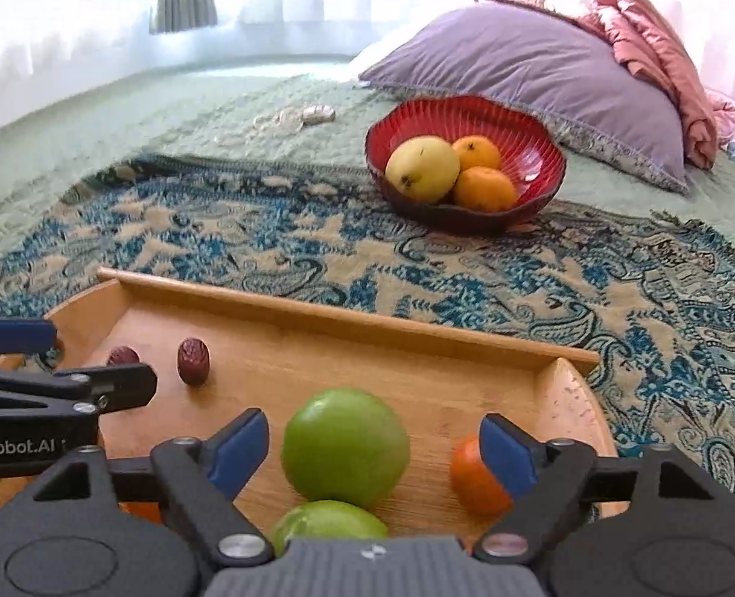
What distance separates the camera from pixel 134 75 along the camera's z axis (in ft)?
4.360

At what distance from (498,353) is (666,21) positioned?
1.030 metres

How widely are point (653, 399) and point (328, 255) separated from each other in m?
0.278

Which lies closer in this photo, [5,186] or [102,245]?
[102,245]

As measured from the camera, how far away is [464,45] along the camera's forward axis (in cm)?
76.8

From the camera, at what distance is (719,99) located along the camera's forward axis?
881 millimetres

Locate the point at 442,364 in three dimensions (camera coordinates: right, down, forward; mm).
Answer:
(47, 41, 276)

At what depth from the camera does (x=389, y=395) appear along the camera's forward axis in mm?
257

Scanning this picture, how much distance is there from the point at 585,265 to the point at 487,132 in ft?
0.699

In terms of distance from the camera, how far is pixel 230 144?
2.084ft

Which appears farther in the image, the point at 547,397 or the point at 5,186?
the point at 5,186

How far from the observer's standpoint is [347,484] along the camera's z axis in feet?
0.567

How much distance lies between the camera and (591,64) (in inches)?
26.66

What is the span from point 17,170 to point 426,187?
0.725 m

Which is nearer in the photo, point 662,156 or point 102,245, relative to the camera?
point 102,245

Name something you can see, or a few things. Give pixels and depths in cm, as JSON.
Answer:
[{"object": "green apple", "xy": [345, 447], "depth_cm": 17.4}, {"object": "red bowl", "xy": [538, 166], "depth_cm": 44.9}]

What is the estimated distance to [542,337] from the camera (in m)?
0.312

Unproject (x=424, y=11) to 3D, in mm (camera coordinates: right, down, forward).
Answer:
(182, -948, 1261)
